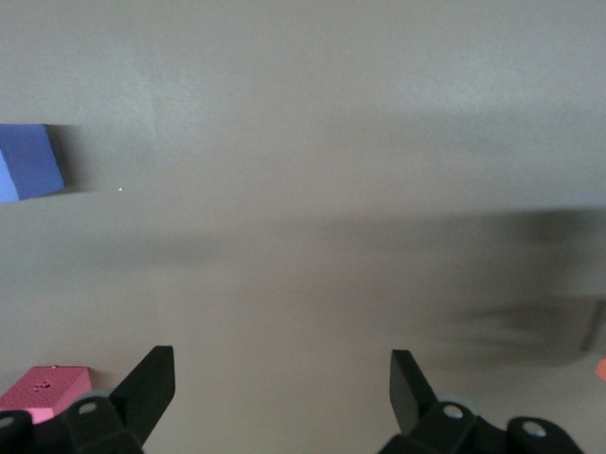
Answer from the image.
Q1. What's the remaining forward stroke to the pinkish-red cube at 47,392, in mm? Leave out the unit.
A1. 186

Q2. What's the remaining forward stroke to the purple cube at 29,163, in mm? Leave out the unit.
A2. 143

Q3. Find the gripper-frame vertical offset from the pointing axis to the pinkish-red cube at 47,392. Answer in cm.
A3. 11.5 down

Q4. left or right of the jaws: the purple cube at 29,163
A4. left

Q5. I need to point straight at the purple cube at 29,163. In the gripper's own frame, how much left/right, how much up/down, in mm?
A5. 216 left, then 106 up

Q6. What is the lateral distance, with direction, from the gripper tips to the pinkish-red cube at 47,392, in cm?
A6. 24.5 left

